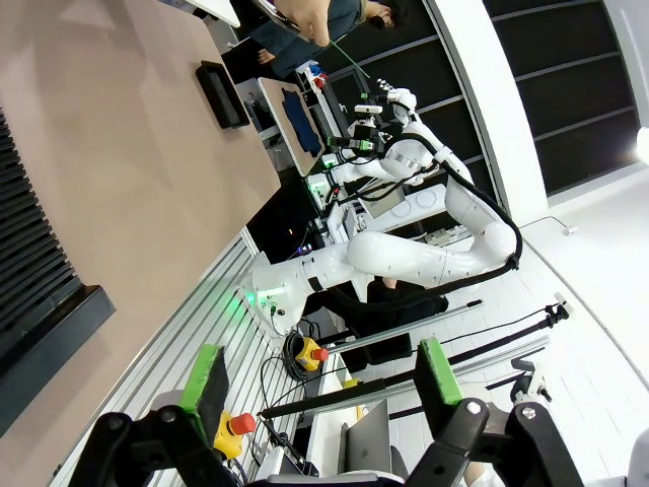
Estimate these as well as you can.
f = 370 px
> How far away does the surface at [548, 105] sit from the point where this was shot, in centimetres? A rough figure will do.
It's 408 cm away.
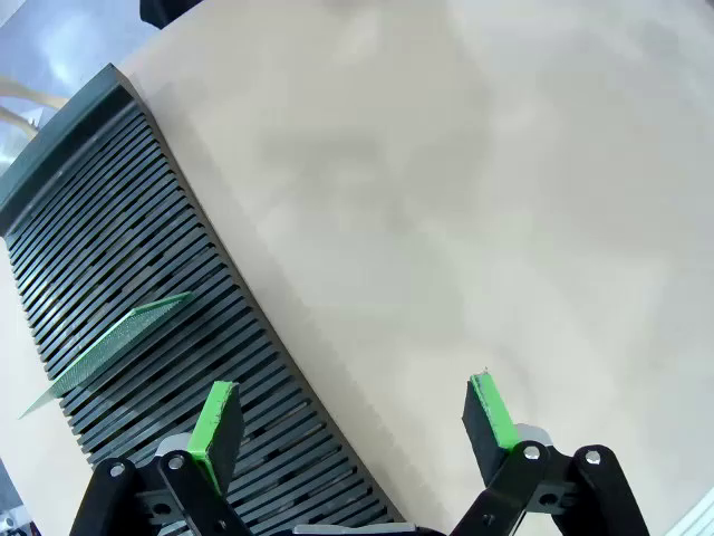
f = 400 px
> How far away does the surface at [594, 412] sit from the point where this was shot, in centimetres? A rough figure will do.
It's 22 cm away.
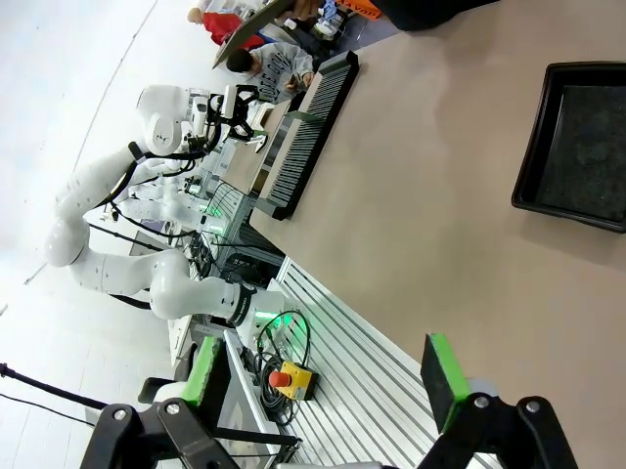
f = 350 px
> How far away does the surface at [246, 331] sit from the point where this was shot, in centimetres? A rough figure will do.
It's 101 cm away.
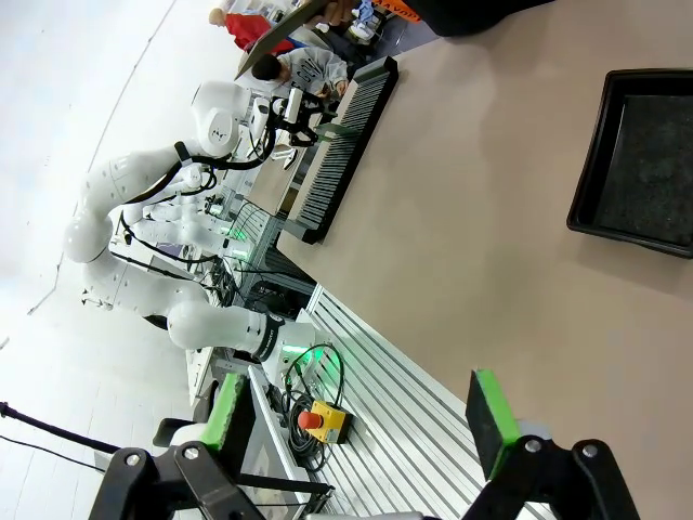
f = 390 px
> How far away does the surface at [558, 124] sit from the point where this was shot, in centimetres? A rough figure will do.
It's 40 cm away.
